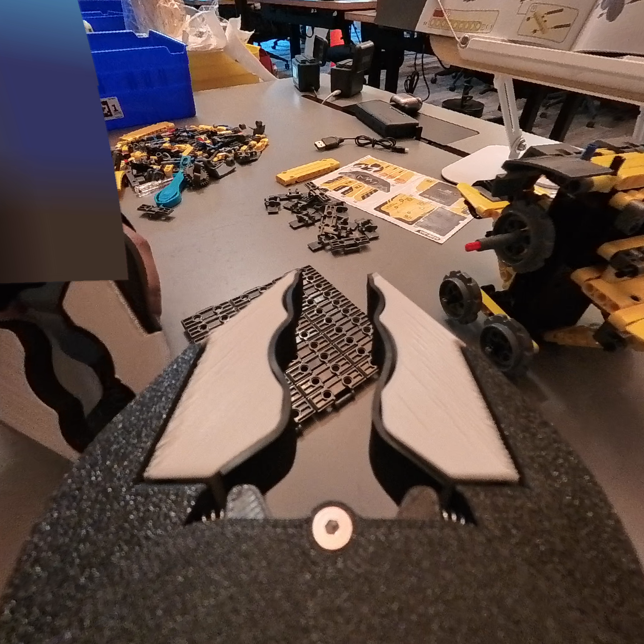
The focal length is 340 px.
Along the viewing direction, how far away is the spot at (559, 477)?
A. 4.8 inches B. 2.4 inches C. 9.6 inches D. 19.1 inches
B
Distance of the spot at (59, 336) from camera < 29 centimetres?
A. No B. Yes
B
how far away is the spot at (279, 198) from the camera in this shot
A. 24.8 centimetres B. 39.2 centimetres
B
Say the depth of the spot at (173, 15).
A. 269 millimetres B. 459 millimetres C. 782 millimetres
C
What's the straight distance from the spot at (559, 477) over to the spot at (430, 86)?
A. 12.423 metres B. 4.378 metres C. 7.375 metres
B
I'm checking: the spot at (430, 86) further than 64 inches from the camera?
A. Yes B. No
A
